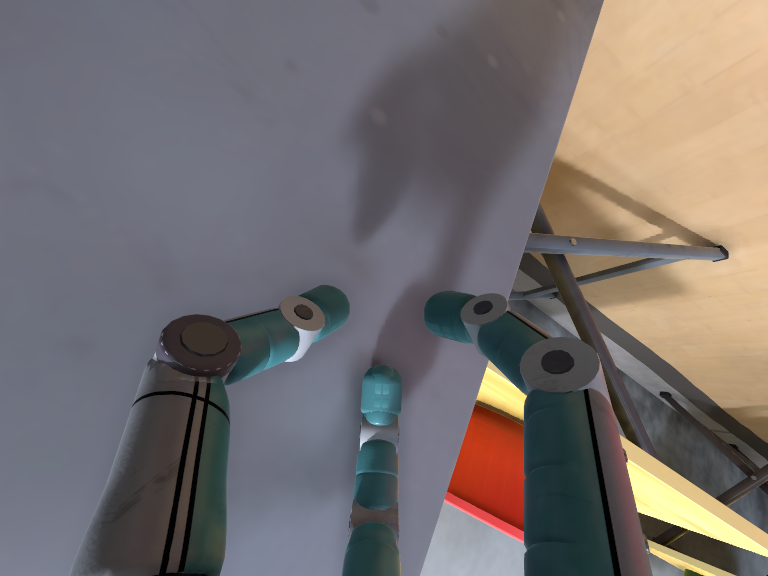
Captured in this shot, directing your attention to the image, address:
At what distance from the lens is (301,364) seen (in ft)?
0.402

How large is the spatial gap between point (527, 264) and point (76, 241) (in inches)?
37.17

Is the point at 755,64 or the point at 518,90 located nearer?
the point at 518,90

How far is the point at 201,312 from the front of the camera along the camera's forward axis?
0.110 meters

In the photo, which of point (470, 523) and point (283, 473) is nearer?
point (283, 473)

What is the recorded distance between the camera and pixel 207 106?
0.123 m

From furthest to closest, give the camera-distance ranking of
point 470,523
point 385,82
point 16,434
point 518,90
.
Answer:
1. point 470,523
2. point 518,90
3. point 385,82
4. point 16,434

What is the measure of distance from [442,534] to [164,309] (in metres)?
0.891

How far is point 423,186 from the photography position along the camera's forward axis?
0.168 metres

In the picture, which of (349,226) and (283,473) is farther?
(349,226)

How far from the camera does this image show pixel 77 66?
0.346 feet

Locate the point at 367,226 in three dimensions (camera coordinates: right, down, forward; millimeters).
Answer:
(-7, -28, 147)

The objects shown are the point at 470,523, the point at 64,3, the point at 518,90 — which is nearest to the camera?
the point at 64,3

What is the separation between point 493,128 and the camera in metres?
0.206

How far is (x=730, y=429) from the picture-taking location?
1.176m

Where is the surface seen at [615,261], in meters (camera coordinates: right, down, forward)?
(0.542, -0.062, 0.759)

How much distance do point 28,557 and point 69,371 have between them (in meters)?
0.045

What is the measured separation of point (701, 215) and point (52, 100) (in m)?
0.837

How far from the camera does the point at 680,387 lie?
1087 millimetres

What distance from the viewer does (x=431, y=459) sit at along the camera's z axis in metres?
0.142

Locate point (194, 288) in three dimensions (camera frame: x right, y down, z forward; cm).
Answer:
(-6.4, 0.0, 11.0)

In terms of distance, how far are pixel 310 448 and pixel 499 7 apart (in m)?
0.307

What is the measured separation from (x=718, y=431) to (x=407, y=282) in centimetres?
174.0
